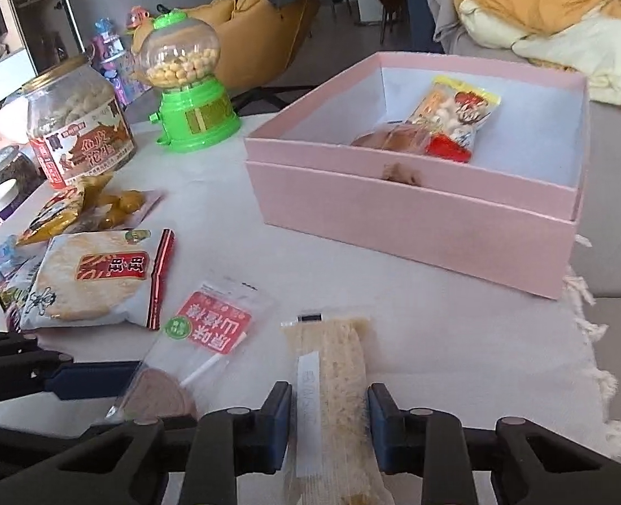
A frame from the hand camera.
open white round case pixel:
not in frame
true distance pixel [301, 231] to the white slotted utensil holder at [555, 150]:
can't see any white slotted utensil holder
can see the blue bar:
no
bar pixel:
[331, 392]
